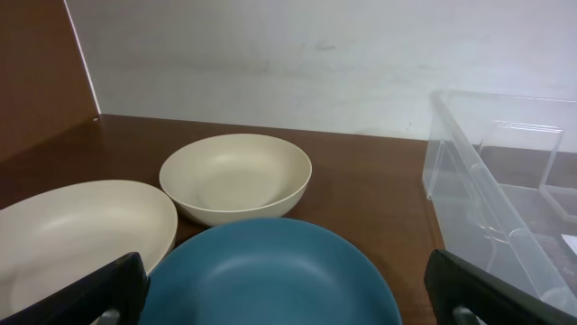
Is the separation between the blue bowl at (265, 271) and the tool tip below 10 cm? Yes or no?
No.
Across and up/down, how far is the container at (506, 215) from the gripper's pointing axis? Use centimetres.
Right 13.6 cm, then down 3.7 cm.
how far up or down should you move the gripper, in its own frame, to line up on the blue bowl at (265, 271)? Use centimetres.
Down 15.4 cm.
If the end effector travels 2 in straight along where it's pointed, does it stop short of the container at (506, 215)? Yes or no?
Yes.
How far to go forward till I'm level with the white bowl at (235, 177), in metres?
About 0.329 m.
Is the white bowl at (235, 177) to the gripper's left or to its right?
Left.
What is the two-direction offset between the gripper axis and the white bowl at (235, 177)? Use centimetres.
Left 8.4 cm, then down 14.8 cm.
